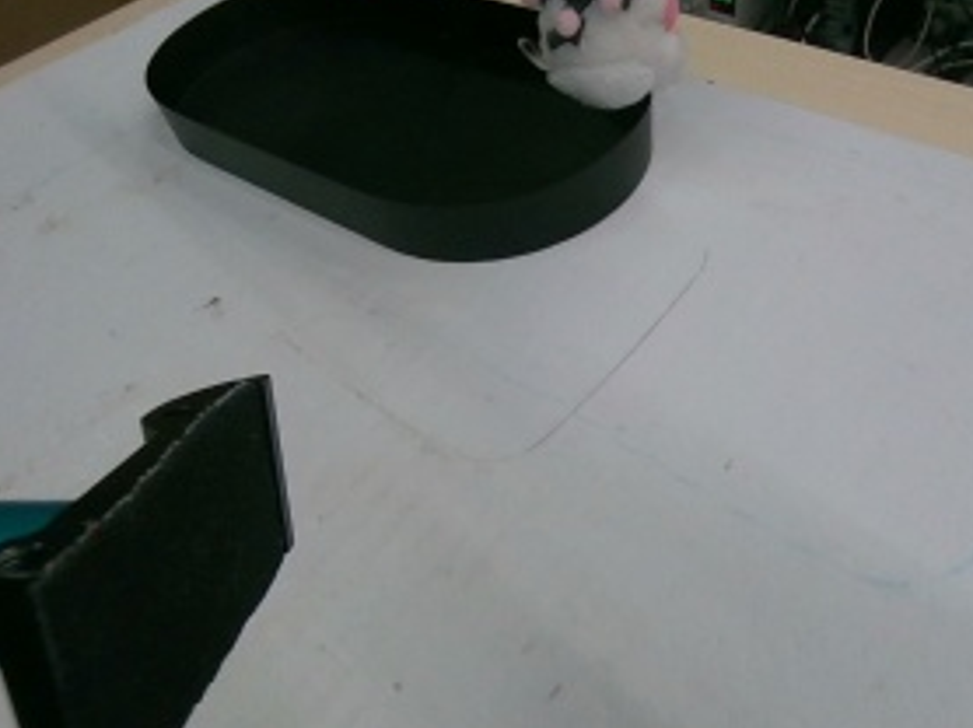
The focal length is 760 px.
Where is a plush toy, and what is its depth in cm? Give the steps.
Pixel: (607, 50)
Edges: (540, 31), (677, 31)
Size in pixels = 677 − 540 = 137 px
Real size ≈ 5.9 cm
Depth = focal length × real size / size in pixels = 760 × 5.9 / 137 = 32.7 cm
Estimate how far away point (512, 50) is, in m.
0.414
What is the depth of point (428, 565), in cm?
23.5
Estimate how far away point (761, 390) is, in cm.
26.2
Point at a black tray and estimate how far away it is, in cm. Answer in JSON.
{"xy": [358, 96], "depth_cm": 42.0}
